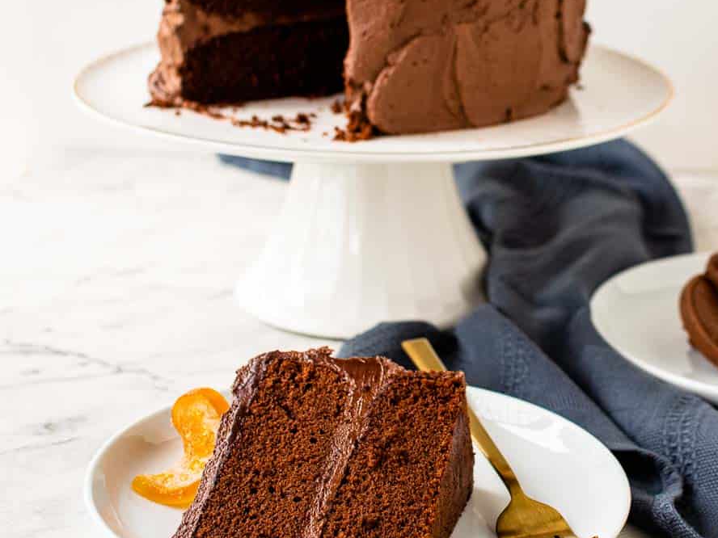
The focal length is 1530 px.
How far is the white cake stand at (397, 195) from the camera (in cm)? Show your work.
Opposite edges: (72, 94), (672, 94)
Physical span ≈ 30.4 cm
Span in the image = 672 - 72 = 600 px
Distance from the camera = focal length × physical span / span in the image = 1530 × 30.4 / 600 = 77.5 cm
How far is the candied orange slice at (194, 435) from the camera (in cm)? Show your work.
Opposite edges: (214, 389), (157, 504)
Physical span ≈ 5.0 cm
Span in the image = √((214 - 157)² + (504 - 389)²) = 128 px
Distance from the camera = focal length × physical span / span in the image = 1530 × 5.0 / 128 = 59.8 cm
